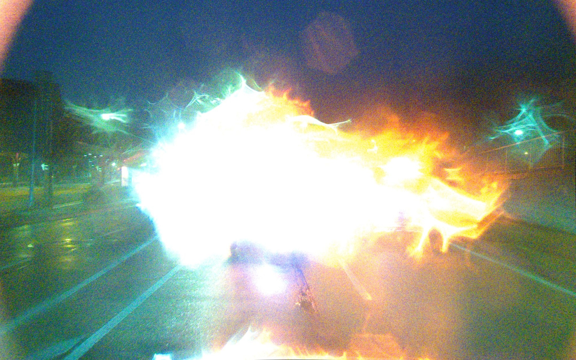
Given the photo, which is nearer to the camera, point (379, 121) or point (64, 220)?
point (64, 220)

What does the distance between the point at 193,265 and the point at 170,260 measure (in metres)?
0.55

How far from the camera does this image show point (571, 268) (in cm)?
745

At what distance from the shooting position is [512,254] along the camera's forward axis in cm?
905

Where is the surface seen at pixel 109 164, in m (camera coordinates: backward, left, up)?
(-33.43, 12.63, 0.84)

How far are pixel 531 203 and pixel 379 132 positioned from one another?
38808 mm

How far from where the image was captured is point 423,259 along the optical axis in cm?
878

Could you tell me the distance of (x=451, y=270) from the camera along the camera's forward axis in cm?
785

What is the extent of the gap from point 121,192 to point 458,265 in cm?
2516

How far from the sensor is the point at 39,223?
52.4 feet

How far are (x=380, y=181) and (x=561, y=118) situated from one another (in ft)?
83.4

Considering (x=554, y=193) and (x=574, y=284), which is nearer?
(x=574, y=284)

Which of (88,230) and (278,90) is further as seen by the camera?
(278,90)

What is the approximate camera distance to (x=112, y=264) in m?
8.26

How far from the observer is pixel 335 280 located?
7.19m

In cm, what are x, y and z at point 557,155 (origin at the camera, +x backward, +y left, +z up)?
(-1376, -753, 59)

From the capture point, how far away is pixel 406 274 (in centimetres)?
770

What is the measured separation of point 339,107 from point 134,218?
1577 inches

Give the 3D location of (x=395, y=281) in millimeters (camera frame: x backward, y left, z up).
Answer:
(-7240, -1539, -1485)

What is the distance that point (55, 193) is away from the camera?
23.5 metres

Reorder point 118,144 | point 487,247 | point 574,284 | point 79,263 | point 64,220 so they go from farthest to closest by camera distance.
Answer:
point 118,144, point 64,220, point 487,247, point 79,263, point 574,284

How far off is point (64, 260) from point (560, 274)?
27.3 ft

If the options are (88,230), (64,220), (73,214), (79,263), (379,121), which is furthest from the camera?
(379,121)
